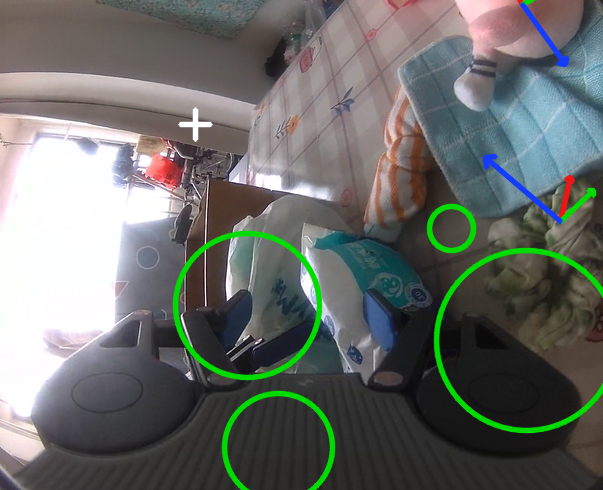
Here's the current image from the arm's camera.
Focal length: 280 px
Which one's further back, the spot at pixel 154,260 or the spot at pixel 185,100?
the spot at pixel 154,260
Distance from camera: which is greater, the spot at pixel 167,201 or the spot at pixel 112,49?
the spot at pixel 167,201
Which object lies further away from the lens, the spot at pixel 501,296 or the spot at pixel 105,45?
the spot at pixel 105,45
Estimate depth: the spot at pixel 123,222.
2.27m
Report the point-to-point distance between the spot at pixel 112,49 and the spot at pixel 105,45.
0.07m
